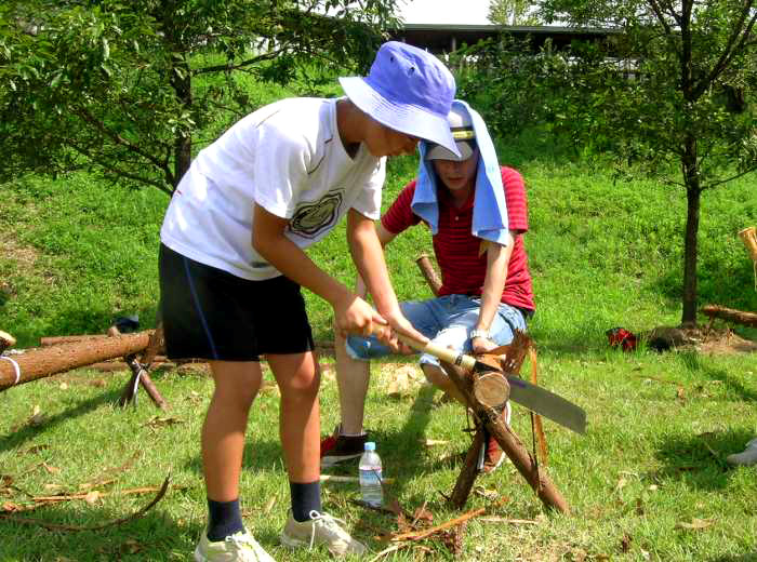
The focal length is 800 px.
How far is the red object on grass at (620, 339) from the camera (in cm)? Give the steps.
Opposite edges: (605, 333), (638, 343)
Actual size ≈ 34.6 cm
Apparent size = √((638 - 605)² + (343 - 333)²) = 34 px
Distance = focal length × actual size / apparent size = 800 × 34.6 / 34 = 814.1 cm
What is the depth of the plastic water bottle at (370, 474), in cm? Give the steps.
Opposite edges: (370, 441), (371, 508)
Actual size ≈ 30.2 cm
Apparent size = √((371 - 370)² + (508 - 441)²) = 67 px
Distance = focal length × actual size / apparent size = 800 × 30.2 / 67 = 360.6 cm
